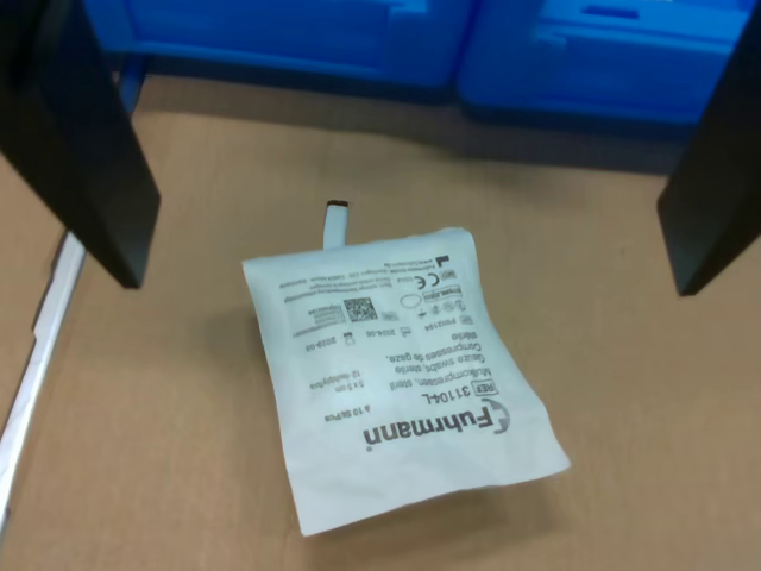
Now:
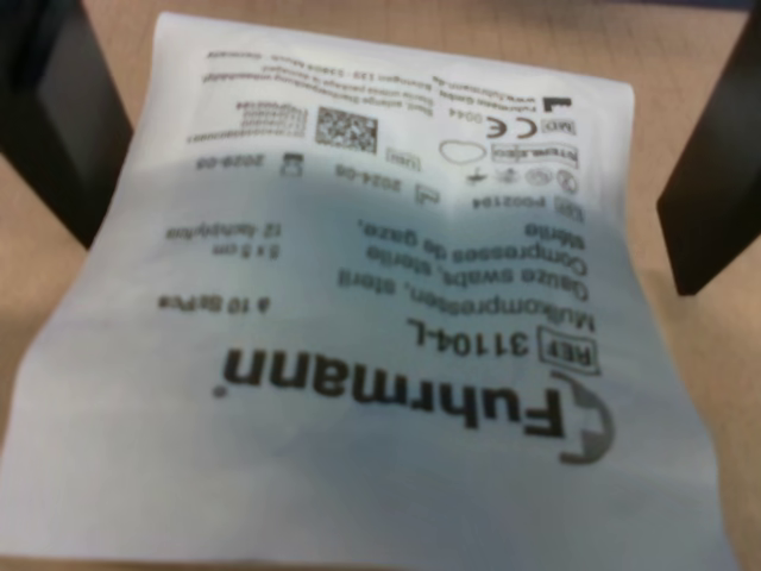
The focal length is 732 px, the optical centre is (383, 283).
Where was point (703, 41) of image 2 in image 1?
[596, 195]
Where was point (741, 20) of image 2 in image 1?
[624, 179]
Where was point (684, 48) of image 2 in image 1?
[583, 200]
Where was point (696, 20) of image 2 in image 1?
[595, 179]
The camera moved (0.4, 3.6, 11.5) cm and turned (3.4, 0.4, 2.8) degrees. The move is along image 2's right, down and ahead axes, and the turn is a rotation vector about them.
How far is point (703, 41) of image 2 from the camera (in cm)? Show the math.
Same point in image 1: (596, 195)
Lens distortion: small
With the camera's turn undone = (596, 195) rotated by (-3.4, -0.4, -2.8) degrees = (586, 229)
Disparity in y = 229 - 41 = 188 px
Pixels from centre = 229 - 283 = -54 px
Depth = (focal length * move down - pixels from centre * move ahead) / disparity = (732 * 3.6 - (-54) * 11.5) / 188 = (2635.2 - (-621)) / 188 = 3256.2 / 188 = 17.3 cm
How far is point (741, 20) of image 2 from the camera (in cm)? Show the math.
Same point in image 1: (624, 179)
Lens distortion: small
With the camera's turn undone = (624, 179) rotated by (-3.4, -0.4, -2.8) degrees = (612, 212)
Disparity in y = 212 - 20 = 192 px
Pixels from centre = 212 - 283 = -71 px
Depth = (focal length * move down - pixels from centre * move ahead) / disparity = (732 * 3.6 - (-71) * 11.5) / 192 = (2635.2 - (-816.5)) / 192 = 3451.7 / 192 = 18.0 cm
